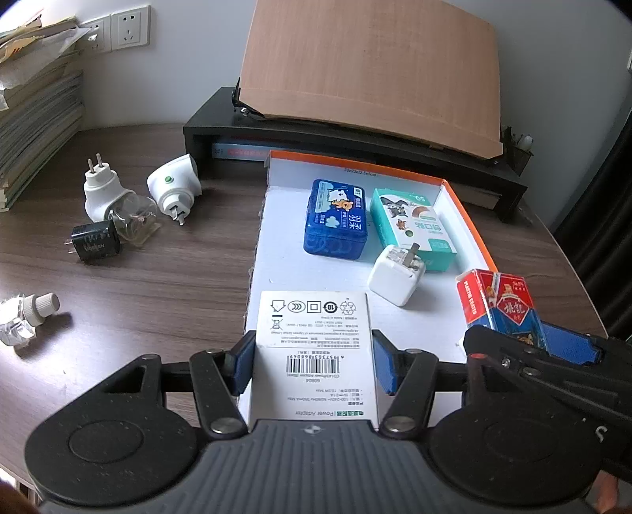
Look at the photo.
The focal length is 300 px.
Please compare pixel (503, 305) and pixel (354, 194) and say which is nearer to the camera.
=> pixel (503, 305)
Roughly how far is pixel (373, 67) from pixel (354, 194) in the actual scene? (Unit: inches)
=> 7.5
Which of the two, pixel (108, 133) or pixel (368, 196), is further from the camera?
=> pixel (108, 133)
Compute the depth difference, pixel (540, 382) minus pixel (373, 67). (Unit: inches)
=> -9.6
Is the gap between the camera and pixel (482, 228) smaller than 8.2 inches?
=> no
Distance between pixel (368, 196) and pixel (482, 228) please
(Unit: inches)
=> 7.2
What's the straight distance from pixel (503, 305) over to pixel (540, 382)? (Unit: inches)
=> 3.1
